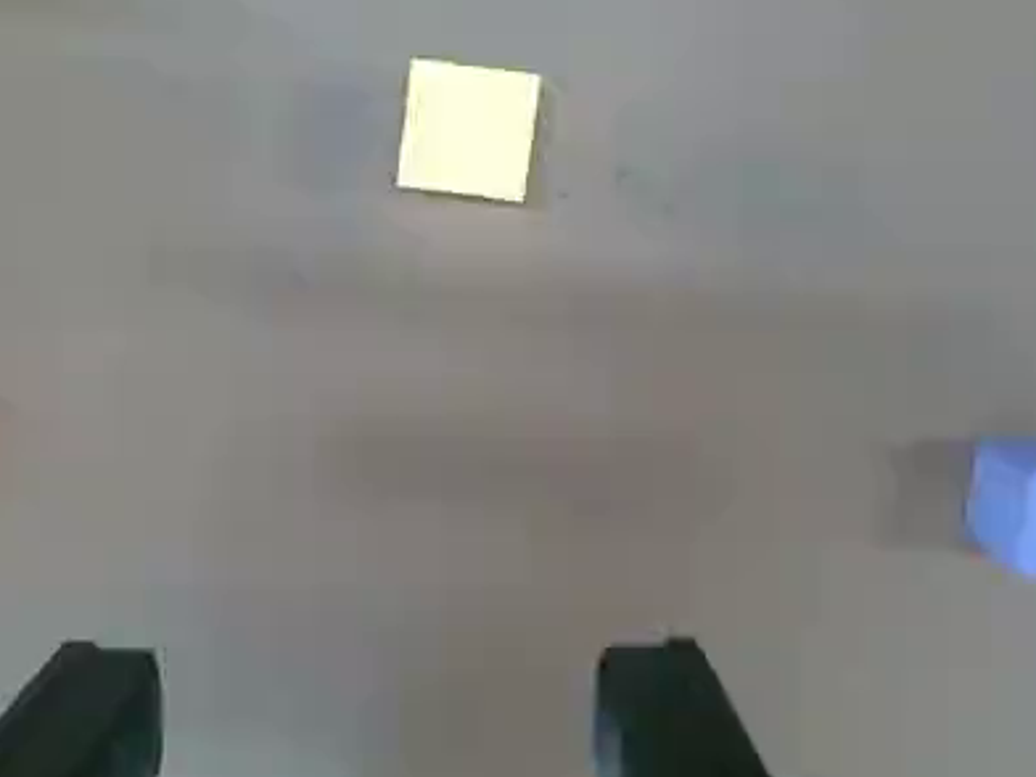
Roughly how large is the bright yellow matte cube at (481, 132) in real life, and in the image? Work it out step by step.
Actual size ≈ 6.0 cm
Endpoints: (406, 122), (532, 139)
Size in pixels = √((532 - 406)² + (139 - 122)²) = 127 px
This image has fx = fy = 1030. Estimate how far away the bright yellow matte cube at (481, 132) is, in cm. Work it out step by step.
Distance from the camera = focal length × actual size / size in pixels = 1030 × 6.0 / 127 = 48.7 cm
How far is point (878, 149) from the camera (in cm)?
54.2
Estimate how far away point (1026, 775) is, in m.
0.613
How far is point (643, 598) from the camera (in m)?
0.594
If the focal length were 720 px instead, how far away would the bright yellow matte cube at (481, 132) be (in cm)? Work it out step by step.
Distance from the camera = focal length × actual size / size in pixels = 720 × 6.0 / 127 = 34.0 cm
